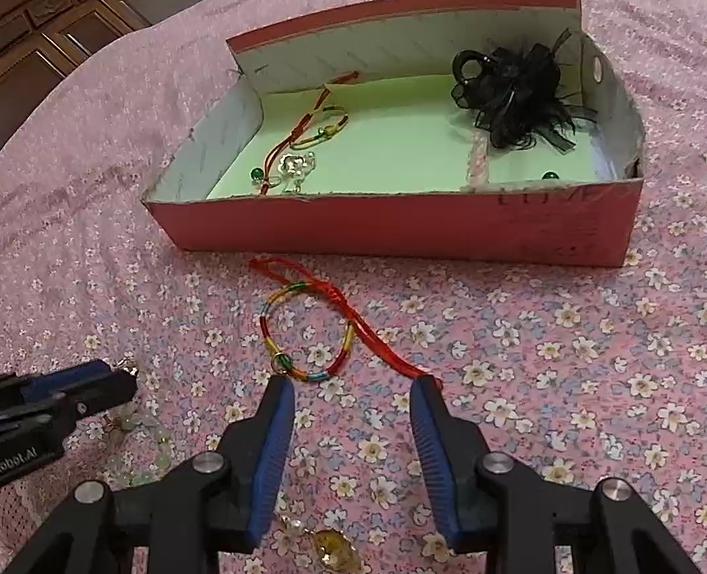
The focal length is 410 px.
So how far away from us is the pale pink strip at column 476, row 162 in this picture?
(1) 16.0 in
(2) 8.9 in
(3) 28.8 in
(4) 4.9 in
2

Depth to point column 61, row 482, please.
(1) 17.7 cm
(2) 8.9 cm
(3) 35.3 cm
1

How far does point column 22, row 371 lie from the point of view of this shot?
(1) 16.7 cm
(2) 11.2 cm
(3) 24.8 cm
3

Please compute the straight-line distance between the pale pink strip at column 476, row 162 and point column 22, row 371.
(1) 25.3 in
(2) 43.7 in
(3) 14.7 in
3

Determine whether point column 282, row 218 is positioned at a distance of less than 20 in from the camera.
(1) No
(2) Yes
2

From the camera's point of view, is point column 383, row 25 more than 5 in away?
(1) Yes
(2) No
1

